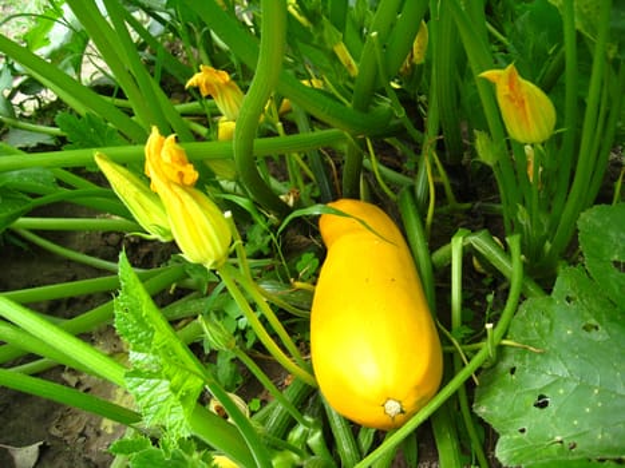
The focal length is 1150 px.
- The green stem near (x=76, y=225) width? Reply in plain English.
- Close to 1.2cm.
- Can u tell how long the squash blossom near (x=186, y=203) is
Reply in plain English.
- I'd put the squash blossom near (x=186, y=203) at 10.9cm.
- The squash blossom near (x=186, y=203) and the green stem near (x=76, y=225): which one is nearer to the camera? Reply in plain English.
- Going with the squash blossom.
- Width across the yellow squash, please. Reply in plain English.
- Maybe 10.0cm.
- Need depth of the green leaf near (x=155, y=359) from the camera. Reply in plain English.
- About 78.2cm.
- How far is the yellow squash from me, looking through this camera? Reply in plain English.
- 96.0cm from the camera.
